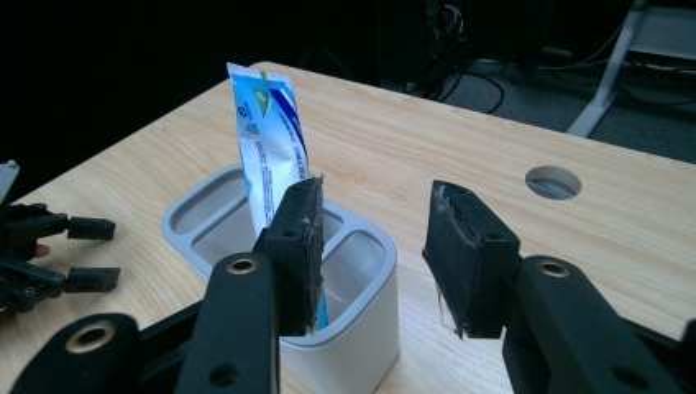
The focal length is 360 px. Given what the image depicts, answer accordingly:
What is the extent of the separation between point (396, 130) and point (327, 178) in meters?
0.112

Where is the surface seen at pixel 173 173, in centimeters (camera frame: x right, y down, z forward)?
(-22.0, -3.0, 44.9)

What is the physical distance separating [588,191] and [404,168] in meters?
0.177

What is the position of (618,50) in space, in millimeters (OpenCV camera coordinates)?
(973, -527, 1272)

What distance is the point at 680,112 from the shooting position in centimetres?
137.8

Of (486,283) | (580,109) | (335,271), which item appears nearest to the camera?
(486,283)

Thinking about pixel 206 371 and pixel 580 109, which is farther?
pixel 580 109

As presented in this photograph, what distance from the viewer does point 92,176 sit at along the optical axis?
0.472 meters

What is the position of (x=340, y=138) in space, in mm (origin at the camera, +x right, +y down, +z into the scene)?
(-8, -73, 450)

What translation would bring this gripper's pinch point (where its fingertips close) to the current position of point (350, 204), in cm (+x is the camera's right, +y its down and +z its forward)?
(-0.6, 0.1, 25.5)

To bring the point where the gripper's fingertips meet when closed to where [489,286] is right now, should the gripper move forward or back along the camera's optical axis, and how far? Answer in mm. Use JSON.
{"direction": "back", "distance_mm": 36}

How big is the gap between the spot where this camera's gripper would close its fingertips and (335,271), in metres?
0.099

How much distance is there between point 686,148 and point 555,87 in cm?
54.4

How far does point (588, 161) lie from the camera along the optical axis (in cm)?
36.1

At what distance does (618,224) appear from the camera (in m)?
0.304

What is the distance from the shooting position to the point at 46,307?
0.330 metres

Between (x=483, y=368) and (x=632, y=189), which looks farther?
(x=632, y=189)

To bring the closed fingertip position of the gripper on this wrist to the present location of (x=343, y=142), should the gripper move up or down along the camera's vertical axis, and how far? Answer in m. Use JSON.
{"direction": "up", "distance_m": 0.074}

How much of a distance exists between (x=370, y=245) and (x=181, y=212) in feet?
0.420

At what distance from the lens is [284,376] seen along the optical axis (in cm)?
25.6

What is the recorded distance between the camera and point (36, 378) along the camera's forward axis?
0.156ft

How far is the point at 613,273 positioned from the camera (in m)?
0.275

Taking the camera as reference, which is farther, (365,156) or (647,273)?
(365,156)

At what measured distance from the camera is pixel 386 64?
5.532ft

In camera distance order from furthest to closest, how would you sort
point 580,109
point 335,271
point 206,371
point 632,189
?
point 580,109 > point 632,189 > point 335,271 > point 206,371

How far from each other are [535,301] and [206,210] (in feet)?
0.733

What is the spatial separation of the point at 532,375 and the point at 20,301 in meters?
0.353
